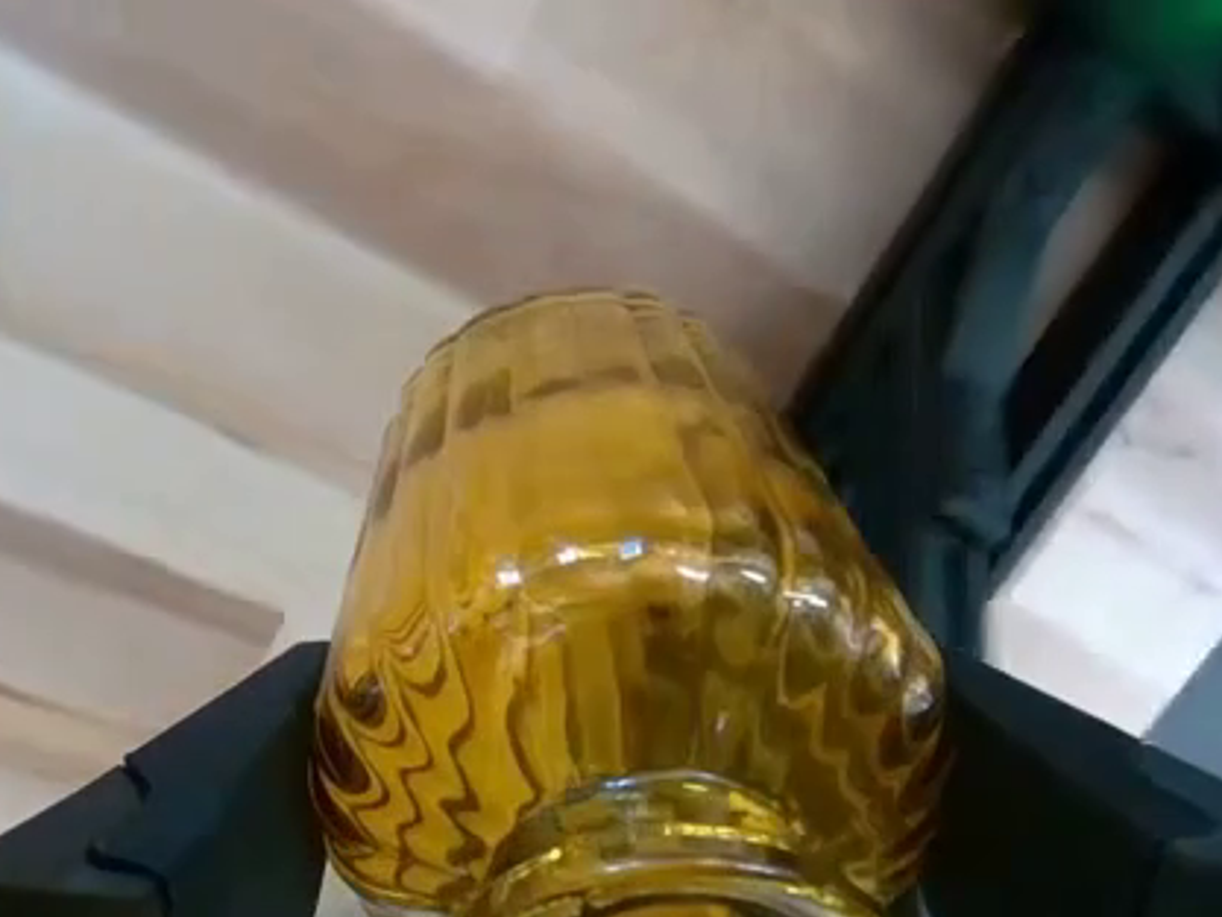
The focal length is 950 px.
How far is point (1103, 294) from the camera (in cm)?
23.6
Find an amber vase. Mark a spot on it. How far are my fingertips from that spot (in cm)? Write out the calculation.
Where the fingertips would meet: at (608, 681), depth ≈ 10.9 cm
Amber vase: at (628, 695), depth ≈ 7.4 cm
Ahead = object depth - fingertip depth = 7.4 - 10.9 = -3.5 cm
Right of the fingertips ≈ -0.2 cm
Down from the fingertips ≈ -0.5 cm
Straight-line distance = sqrt(ahead^2 + right^2 + down^2) = sqrt((-3.5)^2 + (-0.2)^2 + (-0.5)^2) = 3.5 cm
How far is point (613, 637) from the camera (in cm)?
7.3
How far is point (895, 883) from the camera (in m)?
0.085
